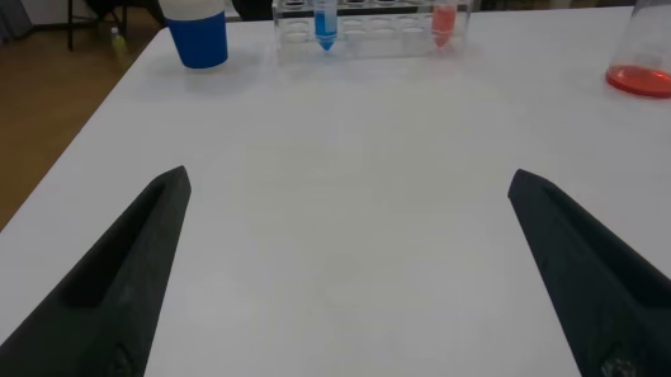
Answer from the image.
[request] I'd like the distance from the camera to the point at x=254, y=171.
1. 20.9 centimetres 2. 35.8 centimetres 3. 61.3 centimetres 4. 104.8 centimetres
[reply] 2. 35.8 centimetres
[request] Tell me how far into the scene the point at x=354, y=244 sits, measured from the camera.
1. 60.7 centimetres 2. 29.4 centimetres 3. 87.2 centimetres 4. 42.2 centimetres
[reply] 2. 29.4 centimetres
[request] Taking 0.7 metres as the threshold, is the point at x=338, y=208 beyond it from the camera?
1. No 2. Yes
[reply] 1. No
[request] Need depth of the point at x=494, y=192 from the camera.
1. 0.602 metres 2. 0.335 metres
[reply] 2. 0.335 metres
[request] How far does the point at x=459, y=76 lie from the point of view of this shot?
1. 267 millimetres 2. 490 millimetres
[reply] 2. 490 millimetres
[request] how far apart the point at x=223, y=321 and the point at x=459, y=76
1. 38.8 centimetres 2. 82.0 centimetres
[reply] 1. 38.8 centimetres
